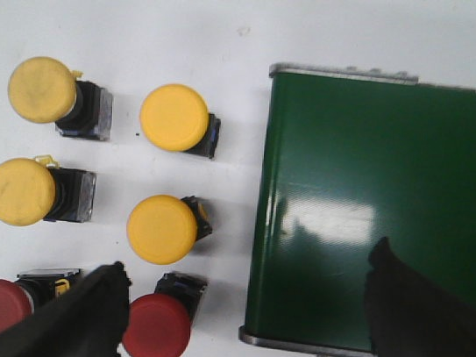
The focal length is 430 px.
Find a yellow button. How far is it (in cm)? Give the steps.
Position in the image: (162, 223)
Edges: (137, 205), (186, 254)
Size in the image = √((186 - 137)² + (254 - 205)²) = 69 px
Physical size ≈ 3.8 cm
Distance = focal length · physical size / size in the image = 430 · 3.8 / 69 = 23.7 cm
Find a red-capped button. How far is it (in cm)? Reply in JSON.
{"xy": [156, 337], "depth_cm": 23.3}
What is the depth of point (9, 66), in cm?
32.0
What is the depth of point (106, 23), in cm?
31.8
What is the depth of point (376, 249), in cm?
12.5
